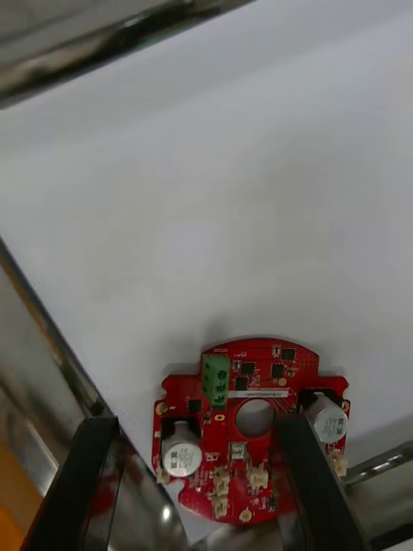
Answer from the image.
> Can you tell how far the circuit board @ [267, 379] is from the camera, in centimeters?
It's about 15.0cm away.
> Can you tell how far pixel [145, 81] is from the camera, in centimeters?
It's about 11.9cm away.
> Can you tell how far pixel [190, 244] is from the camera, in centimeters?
It's about 13.5cm away.
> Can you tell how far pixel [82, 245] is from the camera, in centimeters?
It's about 12.9cm away.
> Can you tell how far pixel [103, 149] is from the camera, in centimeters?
It's about 12.2cm away.
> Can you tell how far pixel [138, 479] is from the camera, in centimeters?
It's about 15.5cm away.
